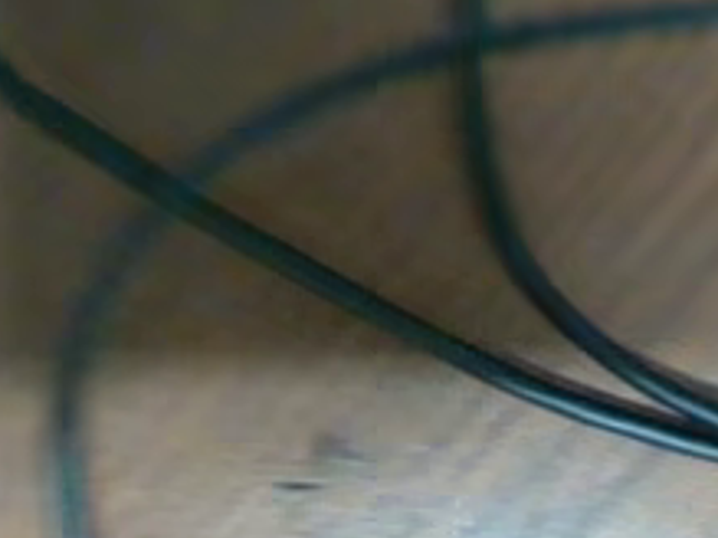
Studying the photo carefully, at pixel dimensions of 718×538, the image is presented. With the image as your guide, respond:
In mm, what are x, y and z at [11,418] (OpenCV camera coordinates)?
(-58, 25, 187)

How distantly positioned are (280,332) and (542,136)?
0.056 metres

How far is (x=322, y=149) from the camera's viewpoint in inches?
7.27

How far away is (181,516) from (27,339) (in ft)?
0.131

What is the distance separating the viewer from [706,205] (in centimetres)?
17.8

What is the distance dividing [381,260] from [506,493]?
4.5cm

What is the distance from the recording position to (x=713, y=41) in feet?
0.588

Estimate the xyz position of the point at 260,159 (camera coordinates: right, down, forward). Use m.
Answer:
(-0.016, -0.019, 0.186)

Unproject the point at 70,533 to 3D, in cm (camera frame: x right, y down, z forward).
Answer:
(-4.8, 4.5, 18.5)

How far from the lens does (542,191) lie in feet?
0.592

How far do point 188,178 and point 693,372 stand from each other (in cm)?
9.2

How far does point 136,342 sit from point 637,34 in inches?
3.97

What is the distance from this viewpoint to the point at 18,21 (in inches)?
7.52

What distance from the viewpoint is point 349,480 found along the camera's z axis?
18.1 centimetres

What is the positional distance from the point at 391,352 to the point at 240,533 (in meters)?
0.040

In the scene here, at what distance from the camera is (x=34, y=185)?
0.620 feet

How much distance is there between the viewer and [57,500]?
185mm

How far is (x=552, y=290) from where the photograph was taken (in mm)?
179
